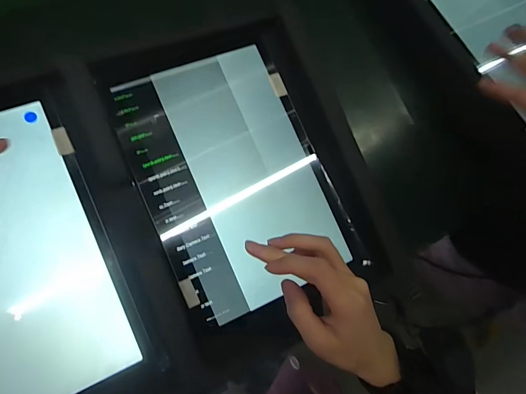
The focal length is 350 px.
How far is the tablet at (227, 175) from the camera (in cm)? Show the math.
Edge pixels: (181, 43), (275, 300)
True size ≈ 25.5 cm
Apparent size = √((275 − 181)² + (300 − 43)²) = 274 px
Depth = focal length × true size / apparent size = 350 × 25.5 / 274 = 32.6 cm
